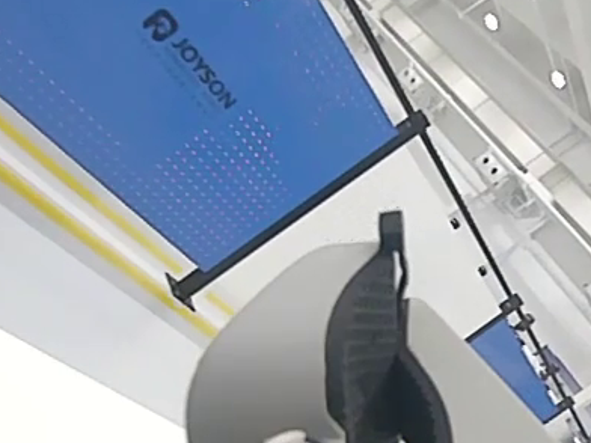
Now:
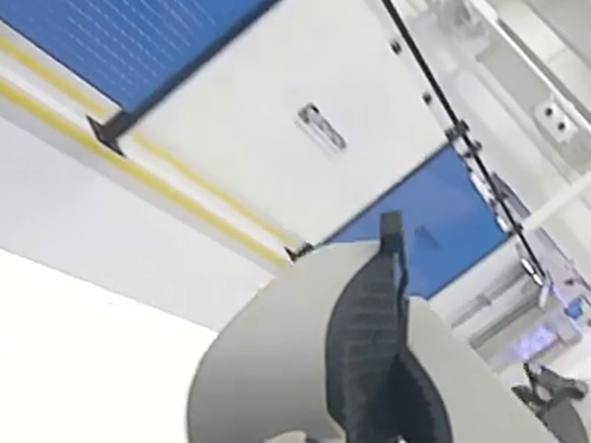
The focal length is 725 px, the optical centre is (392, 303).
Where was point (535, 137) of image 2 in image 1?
[588, 314]
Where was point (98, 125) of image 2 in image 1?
[175, 281]
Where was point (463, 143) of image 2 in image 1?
[516, 316]
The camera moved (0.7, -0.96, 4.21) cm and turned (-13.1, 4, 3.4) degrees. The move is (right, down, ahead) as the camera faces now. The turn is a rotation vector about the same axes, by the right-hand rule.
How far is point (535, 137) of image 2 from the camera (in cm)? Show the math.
In image 1: (588, 314)
Lens distortion: small
Without the rotation = (588, 314) rotated by (13.1, -4, -3.4) degrees = (534, 137)
Parallax in x = 534 - 535 = -1 px, too small to triangulate
Depth ~ 580.7 cm
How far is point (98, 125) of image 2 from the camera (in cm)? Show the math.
In image 1: (175, 281)
Lens distortion: small
Without the rotation = (175, 281) rotated by (13.1, -4, -3.4) degrees = (104, 124)
Parallax in x = 104 - 98 = 6 px, too small to triangulate
Depth ~ 260.1 cm
